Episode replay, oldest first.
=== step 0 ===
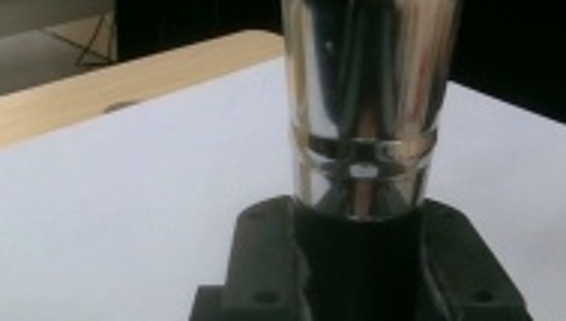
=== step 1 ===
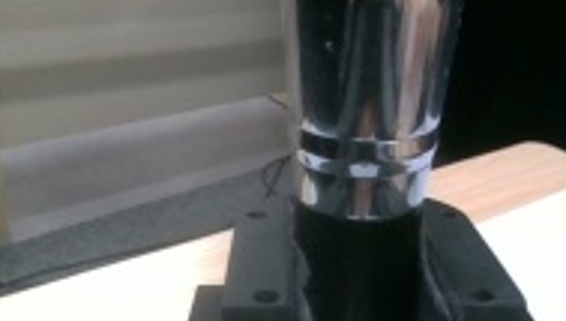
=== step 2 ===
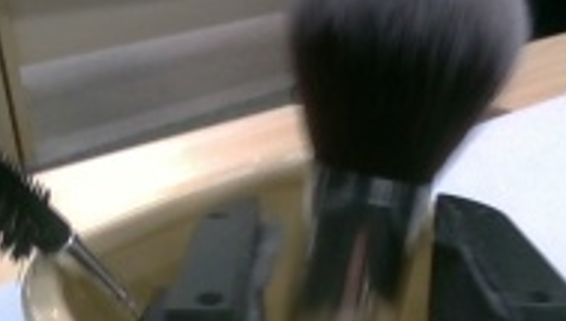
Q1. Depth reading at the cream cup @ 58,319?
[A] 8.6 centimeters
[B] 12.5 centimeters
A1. [A] 8.6 centimeters

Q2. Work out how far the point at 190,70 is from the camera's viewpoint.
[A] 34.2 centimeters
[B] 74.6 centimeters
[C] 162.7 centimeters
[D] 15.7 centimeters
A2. [C] 162.7 centimeters

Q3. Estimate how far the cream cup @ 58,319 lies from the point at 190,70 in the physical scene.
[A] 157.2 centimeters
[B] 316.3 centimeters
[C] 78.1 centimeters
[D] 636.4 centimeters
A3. [A] 157.2 centimeters

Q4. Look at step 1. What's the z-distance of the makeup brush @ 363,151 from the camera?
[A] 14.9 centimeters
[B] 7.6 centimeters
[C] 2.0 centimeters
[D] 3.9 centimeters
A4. [B] 7.6 centimeters

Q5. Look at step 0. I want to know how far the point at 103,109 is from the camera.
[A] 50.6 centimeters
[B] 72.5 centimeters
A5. [A] 50.6 centimeters

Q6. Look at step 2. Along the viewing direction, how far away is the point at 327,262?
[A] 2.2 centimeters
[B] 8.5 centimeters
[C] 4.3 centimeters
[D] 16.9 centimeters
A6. [B] 8.5 centimeters

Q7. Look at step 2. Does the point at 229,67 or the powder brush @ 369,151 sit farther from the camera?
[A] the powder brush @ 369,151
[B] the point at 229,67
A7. [B] the point at 229,67

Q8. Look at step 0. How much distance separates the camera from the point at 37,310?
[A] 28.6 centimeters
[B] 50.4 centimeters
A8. [A] 28.6 centimeters

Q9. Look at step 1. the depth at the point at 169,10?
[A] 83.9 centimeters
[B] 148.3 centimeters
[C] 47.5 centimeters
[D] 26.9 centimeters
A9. [B] 148.3 centimeters

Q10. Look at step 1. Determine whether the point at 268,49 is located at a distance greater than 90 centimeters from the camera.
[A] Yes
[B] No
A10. [A] Yes

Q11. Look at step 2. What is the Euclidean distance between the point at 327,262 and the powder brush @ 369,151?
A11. 1.6 centimeters

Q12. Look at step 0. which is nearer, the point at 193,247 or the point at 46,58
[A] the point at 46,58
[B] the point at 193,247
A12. [B] the point at 193,247

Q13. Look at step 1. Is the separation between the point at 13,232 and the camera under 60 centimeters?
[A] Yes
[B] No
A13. [B] No

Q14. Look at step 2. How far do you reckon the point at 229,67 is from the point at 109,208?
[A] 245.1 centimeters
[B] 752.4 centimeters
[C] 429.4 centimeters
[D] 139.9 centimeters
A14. [D] 139.9 centimeters

